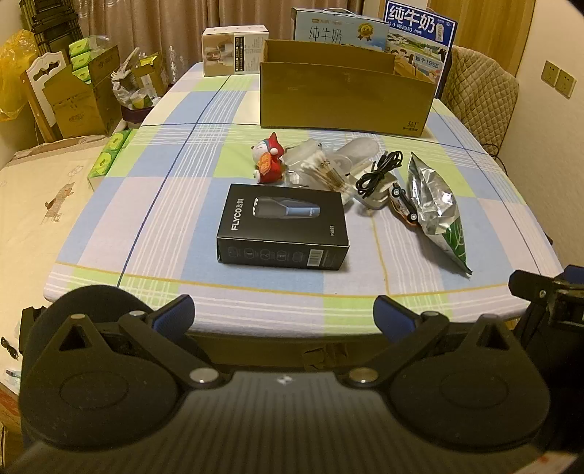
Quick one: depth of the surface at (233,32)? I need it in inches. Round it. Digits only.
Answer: 22
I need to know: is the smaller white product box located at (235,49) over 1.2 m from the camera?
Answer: No.
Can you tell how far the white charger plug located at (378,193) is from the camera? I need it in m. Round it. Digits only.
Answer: 0.33
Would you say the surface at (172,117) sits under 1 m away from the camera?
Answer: Yes.
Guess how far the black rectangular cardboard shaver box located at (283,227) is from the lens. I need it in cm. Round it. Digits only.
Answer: 26
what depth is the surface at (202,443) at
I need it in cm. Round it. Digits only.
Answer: 4
